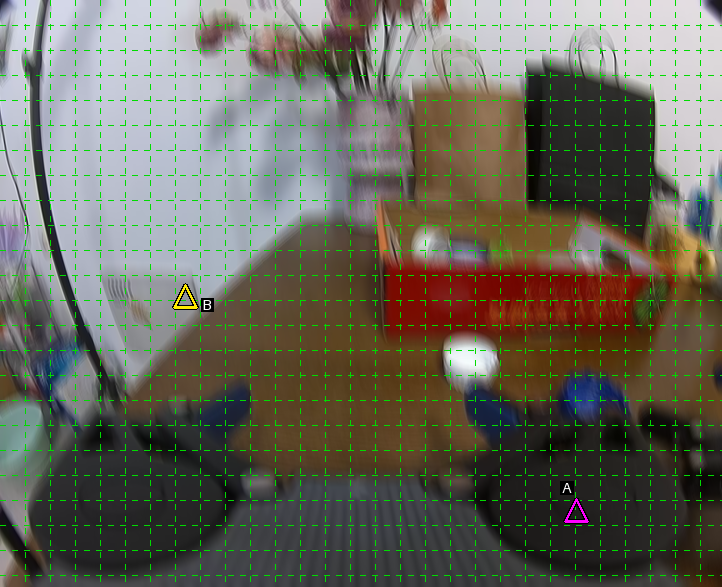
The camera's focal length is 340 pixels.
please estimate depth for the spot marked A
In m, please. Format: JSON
{"answer_m": 0.043}
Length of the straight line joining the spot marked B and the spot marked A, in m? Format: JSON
{"answer_m": 0.971}
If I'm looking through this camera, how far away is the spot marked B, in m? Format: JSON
{"answer_m": 0.856}
